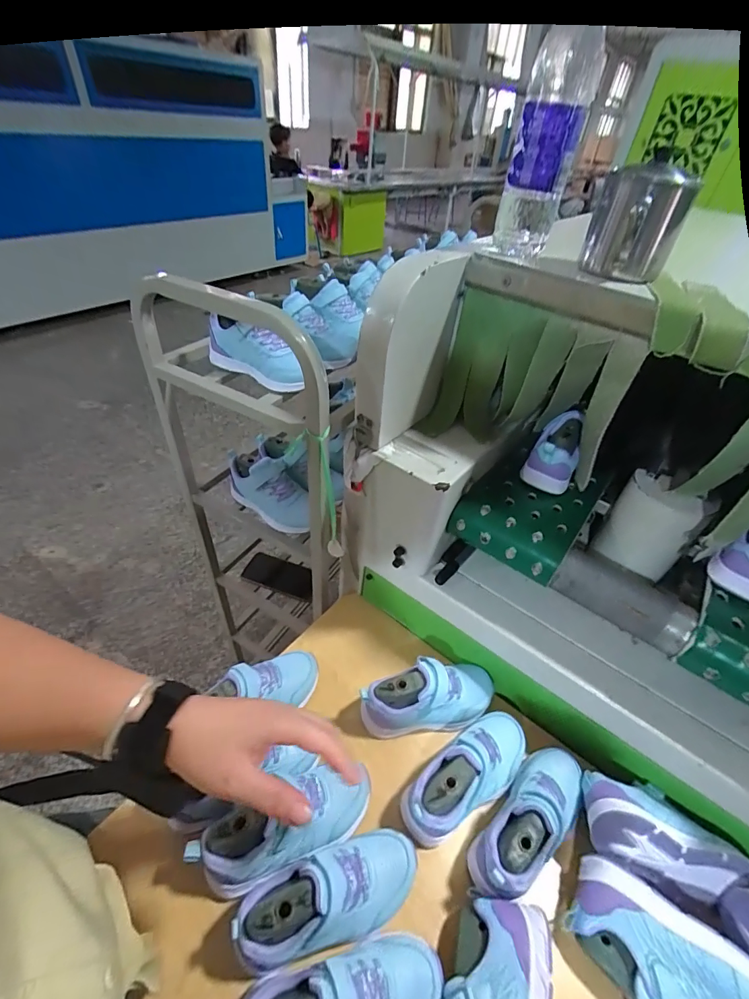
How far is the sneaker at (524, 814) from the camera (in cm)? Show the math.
Edges: (571, 755), (482, 896)
True size parallel to the image plane ≈ 18.6 cm
Size in the image = √((571 − 482)² + (896 − 755)²) = 167 px
Focal length ≈ 420 px
Distance from the camera = focal length × true size / size in the image = 420 × 18.6 / 167 = 46.8 cm
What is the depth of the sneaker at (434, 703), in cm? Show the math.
Edges: (360, 702), (493, 688)
True size parallel to the image plane ≈ 17.8 cm
Size in the image = √((493 − 360)² + (702 − 688)²) = 134 px
Distance from the camera = focal length × true size / size in the image = 420 × 17.8 / 134 = 55.8 cm
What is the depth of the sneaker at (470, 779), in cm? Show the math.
Edges: (407, 832), (521, 726)
True size parallel to the image plane ≈ 18.3 cm
Size in the image = √((521 − 407)² + (832 − 726)²) = 156 px
Distance from the camera = focal length × true size / size in the image = 420 × 18.3 / 156 = 49.3 cm
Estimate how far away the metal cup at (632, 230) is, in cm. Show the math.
Edges: (663, 162), (608, 281)
True size parallel to the image plane ≈ 13.3 cm
Size in the image = √((663 − 608)² + (281 − 162)²) = 131 px
Distance from the camera = focal length × true size / size in the image = 420 × 13.3 / 131 = 42.6 cm
